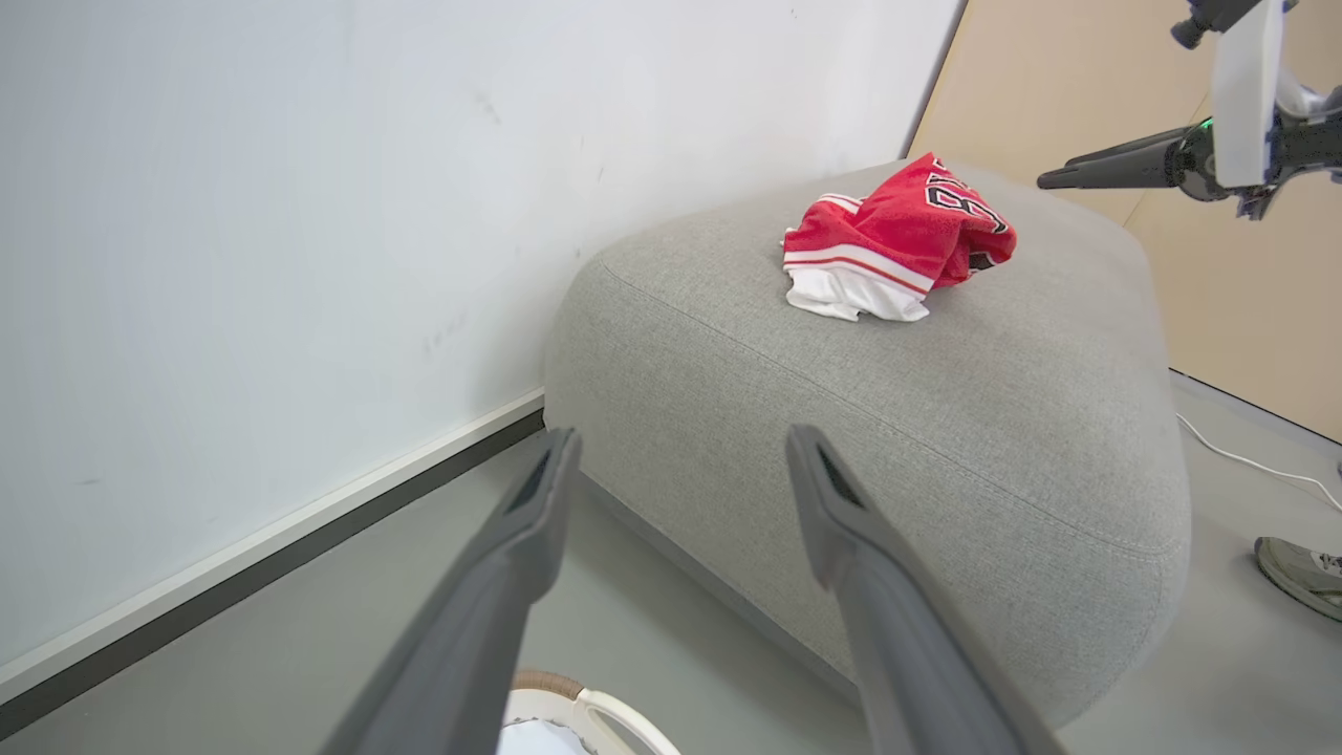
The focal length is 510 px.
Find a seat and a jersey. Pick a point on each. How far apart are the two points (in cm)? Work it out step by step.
Seat: at (944, 419), depth ≈ 36.1 cm
Jersey: at (902, 236), depth ≈ 38.9 cm
Offset across the image ≈ 14.1 cm
Depth offset = 38.9 - 36.1 = 2.8 cm
Distance = √(offset across the image² + depth offset²) = √(14.1² + 2.8²) = 14.4 cm
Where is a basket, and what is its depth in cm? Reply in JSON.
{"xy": [587, 712], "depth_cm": 35.1}
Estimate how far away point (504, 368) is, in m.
0.653
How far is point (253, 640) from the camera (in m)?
0.469
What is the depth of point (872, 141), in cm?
125.5
